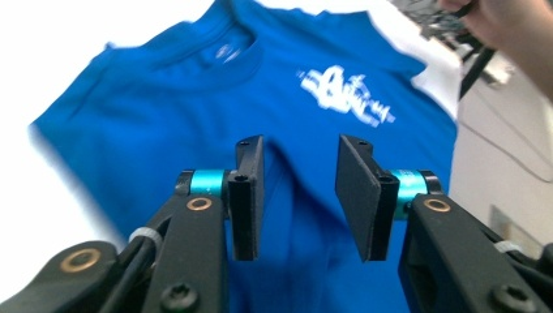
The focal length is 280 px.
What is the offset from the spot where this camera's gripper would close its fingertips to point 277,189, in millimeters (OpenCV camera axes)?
(-10, 18, 61)

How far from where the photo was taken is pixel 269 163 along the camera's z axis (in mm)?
181

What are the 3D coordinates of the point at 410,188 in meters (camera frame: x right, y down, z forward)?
(0.040, 0.010, 0.085)

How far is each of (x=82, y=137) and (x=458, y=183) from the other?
1698 mm

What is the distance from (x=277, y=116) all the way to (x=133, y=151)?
0.325 ft

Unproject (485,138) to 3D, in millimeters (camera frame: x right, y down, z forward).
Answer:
(1399, -118, 1879)

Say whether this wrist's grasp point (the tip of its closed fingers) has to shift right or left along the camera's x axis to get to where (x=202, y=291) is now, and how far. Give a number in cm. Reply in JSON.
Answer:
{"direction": "left", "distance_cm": 2.2}

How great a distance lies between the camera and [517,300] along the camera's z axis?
0.151 ft

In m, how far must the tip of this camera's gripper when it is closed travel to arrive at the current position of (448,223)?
0.057

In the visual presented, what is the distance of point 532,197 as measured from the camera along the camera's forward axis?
170.1cm

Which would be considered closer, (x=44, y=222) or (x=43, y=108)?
(x=44, y=222)

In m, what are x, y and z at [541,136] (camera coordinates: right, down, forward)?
(2.160, -0.165, 2.290)

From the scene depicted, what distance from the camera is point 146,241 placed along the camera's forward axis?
67 millimetres

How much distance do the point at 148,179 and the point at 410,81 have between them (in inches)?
11.53

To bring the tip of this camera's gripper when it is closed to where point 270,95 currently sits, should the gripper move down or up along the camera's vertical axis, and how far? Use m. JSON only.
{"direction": "up", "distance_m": 0.048}

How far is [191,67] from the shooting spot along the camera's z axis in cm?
19.8

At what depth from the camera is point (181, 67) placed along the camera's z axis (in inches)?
7.68

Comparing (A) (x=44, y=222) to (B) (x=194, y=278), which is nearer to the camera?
(B) (x=194, y=278)

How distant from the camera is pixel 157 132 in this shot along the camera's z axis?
0.161m

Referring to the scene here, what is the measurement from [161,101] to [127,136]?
1.27 inches

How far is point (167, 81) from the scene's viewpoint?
7.04 inches

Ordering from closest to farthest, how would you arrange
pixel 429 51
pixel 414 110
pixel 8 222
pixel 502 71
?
pixel 8 222 < pixel 414 110 < pixel 429 51 < pixel 502 71

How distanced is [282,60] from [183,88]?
0.327 feet

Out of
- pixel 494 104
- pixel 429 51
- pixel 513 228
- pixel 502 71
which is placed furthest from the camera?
pixel 502 71

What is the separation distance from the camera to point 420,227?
0.223ft

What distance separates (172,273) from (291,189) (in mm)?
128
